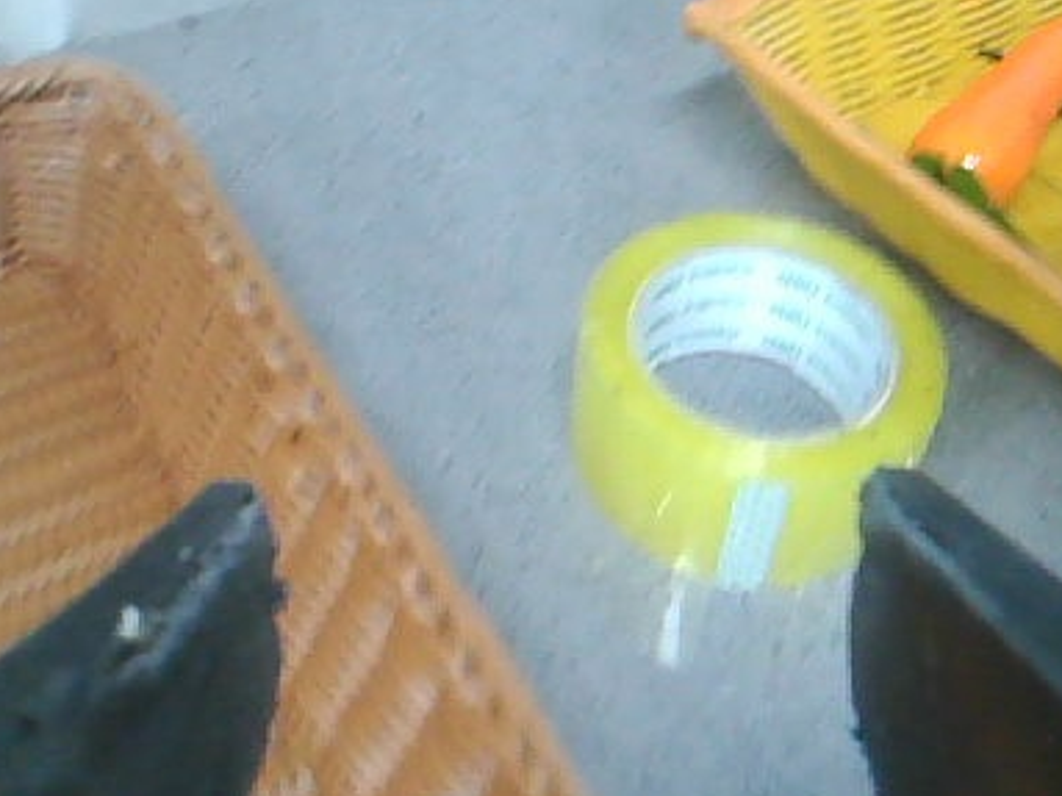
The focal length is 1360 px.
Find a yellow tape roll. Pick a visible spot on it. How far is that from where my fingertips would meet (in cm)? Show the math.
Where the fingertips would meet: pixel (557, 635), depth ≈ 11.6 cm
Yellow tape roll: pixel (741, 508), depth ≈ 38.2 cm
Ahead = object depth − fingertip depth = 38.2 − 11.6 = 26.6 cm
Right of the fingertips ≈ 5.1 cm
Down from the fingertips ≈ 4.0 cm
Total distance = √(ahead² + right² + down²) = √(26.6² + 5.1² + 4.0²) = 27.4 cm
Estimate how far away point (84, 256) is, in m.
0.442
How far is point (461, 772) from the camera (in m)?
0.297
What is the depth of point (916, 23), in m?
0.557
